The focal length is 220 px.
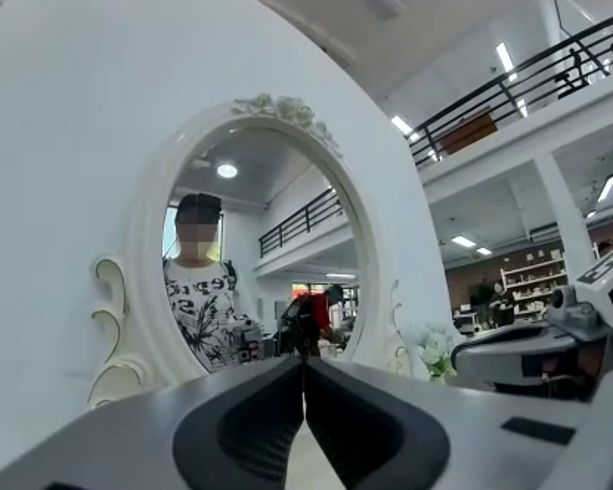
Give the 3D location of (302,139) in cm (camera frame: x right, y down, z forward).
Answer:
(-1.1, -26.9, 53.7)

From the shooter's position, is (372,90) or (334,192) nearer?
(334,192)

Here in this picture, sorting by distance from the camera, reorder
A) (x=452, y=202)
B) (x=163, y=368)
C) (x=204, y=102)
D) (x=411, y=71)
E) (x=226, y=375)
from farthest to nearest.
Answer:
(x=411, y=71), (x=452, y=202), (x=204, y=102), (x=163, y=368), (x=226, y=375)

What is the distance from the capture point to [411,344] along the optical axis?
1.799 feet

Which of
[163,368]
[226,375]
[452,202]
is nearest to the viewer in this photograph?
[226,375]

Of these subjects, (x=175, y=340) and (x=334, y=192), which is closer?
(x=175, y=340)

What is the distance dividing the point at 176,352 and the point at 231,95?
511 millimetres

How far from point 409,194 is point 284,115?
70.8 centimetres

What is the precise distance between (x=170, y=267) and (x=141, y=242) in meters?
0.06

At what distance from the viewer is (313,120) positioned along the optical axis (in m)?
0.54

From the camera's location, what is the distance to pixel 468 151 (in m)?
2.36

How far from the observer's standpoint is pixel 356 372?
86 millimetres

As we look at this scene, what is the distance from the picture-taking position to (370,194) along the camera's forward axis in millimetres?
668

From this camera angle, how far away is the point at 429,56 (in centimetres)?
330.9

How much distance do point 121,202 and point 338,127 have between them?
662 mm

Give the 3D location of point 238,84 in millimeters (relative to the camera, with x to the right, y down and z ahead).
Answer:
(-164, -393, 466)

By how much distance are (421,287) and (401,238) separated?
0.20 metres

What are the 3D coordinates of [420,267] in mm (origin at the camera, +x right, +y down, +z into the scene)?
(422, 84, 775)

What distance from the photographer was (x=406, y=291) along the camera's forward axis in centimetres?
63.9

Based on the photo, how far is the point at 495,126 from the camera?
7.515 feet

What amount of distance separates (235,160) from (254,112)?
0.366 feet

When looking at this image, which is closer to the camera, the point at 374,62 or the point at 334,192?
the point at 334,192

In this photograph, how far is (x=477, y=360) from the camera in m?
0.15
